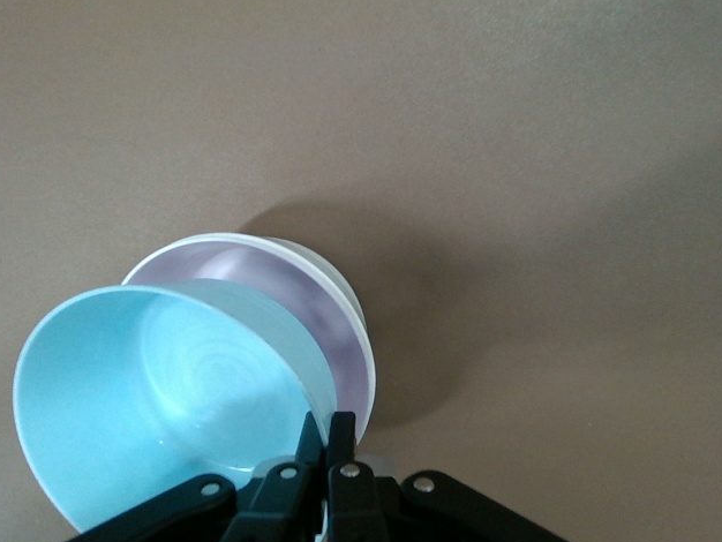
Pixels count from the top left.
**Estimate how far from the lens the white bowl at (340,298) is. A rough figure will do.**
8 inches

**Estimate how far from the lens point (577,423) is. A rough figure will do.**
8 inches

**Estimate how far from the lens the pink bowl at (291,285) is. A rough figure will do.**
8 inches

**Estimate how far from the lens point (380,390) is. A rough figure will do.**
9 inches

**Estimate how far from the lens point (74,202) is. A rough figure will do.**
9 inches

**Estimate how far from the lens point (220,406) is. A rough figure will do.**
8 inches

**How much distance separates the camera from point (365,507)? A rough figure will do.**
4 inches

